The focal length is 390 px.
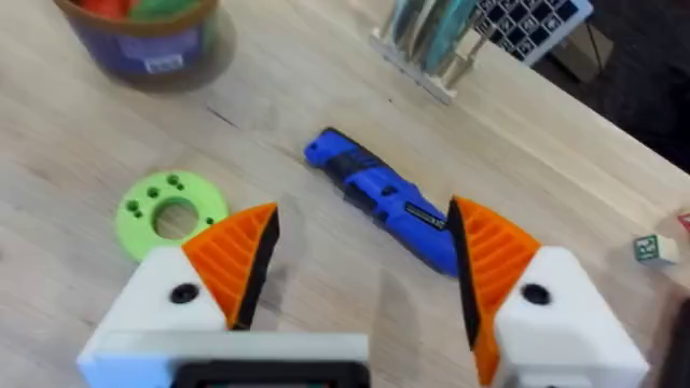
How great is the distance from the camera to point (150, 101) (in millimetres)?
382

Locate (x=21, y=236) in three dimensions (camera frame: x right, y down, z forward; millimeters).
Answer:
(-264, 39, 317)

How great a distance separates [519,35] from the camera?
4.305 feet

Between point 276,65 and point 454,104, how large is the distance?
22.0 centimetres

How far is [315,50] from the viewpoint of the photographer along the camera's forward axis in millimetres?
458

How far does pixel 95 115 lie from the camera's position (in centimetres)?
36.3

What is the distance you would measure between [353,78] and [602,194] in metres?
0.355

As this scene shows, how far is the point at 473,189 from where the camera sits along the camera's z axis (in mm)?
457

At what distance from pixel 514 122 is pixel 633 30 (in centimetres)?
221.3

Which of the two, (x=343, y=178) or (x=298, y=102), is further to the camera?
(x=298, y=102)

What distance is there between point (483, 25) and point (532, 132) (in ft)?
3.324

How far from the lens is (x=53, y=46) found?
0.372 metres

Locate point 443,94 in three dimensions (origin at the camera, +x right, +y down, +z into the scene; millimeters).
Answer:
(113, -114, 475)

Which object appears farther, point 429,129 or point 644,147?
point 644,147

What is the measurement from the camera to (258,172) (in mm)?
390

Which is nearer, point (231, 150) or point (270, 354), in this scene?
point (270, 354)

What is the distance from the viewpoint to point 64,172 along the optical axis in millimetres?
340

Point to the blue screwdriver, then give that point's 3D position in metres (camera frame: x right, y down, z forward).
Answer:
(383,199), at (0.032, 0.011, 0.379)
